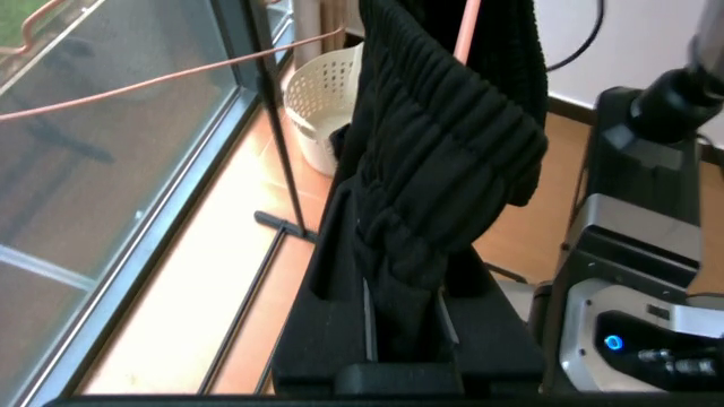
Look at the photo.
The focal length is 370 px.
1. What is the depth value of pixel (201, 349)?
118.1 cm.
2. How far is pixel (200, 136) from where the picture was taken?
146.6 cm.
3. closest to cam between pixel (658, 283) and pixel (217, 166)?
Pixel (658, 283).
4. Please give distance of pixel (620, 115) from pixel (200, 136).
137.9 cm.
5. does pixel (638, 225) sit closer to the lens than pixel (248, 85) does
Yes.
